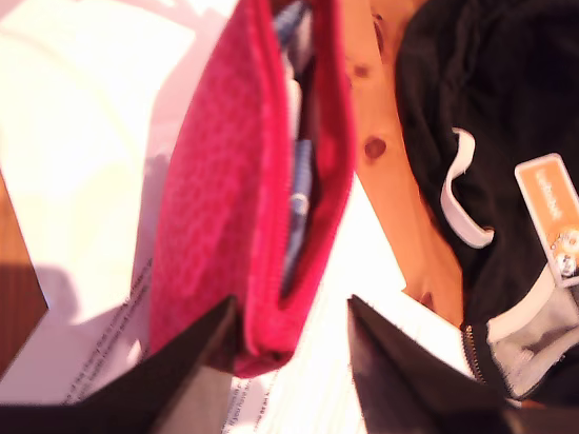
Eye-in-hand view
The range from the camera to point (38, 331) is 8.4 inches.
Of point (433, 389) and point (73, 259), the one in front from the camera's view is point (433, 389).
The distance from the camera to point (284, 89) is 5.2 inches.
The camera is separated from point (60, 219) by 9.2 inches.
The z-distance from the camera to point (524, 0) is 15.1 inches.
